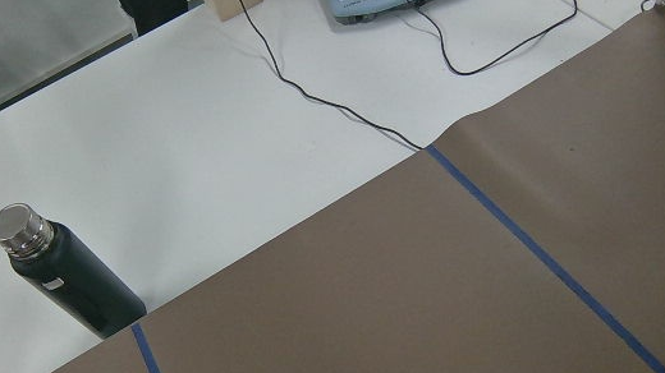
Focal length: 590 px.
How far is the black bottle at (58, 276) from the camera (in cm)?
61.7
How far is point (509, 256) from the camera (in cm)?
61.9
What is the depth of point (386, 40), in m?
1.01
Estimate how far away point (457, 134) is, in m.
0.72
